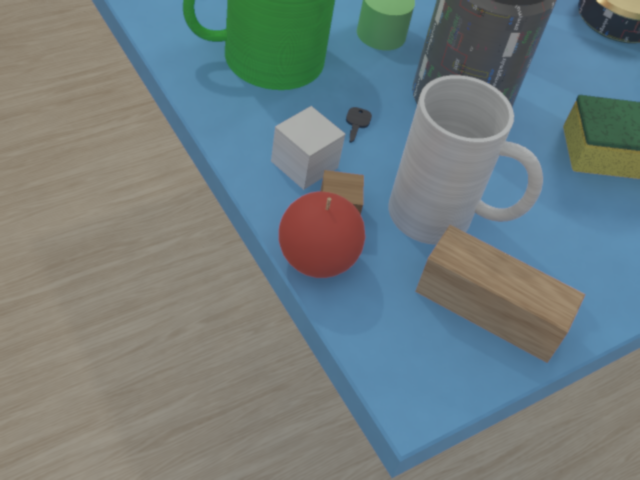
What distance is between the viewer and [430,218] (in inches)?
24.23

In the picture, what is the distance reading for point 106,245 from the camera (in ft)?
5.333

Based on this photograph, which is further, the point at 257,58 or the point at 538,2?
the point at 257,58

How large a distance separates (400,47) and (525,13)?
0.578ft

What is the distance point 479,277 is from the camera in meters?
0.570

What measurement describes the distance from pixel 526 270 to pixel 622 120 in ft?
0.653

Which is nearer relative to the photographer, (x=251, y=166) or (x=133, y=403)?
(x=251, y=166)

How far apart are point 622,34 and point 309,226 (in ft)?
1.427

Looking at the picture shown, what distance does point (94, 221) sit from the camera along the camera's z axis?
1.657 meters

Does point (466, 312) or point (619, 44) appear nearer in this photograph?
point (466, 312)

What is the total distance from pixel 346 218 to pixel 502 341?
140 millimetres

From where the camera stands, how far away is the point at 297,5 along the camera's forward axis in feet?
2.150

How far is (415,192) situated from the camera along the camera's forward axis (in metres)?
0.606

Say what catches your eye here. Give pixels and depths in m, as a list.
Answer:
- block (499,293): 0.564 m
- mug (455,163): 0.569 m

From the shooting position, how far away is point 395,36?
2.503 feet

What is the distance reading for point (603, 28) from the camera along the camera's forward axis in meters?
0.822

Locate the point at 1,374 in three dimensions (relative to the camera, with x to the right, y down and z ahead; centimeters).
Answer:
(-53.9, 22.7, 143.1)

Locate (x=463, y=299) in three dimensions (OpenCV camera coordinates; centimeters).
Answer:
(9.9, 4.1, 58.5)
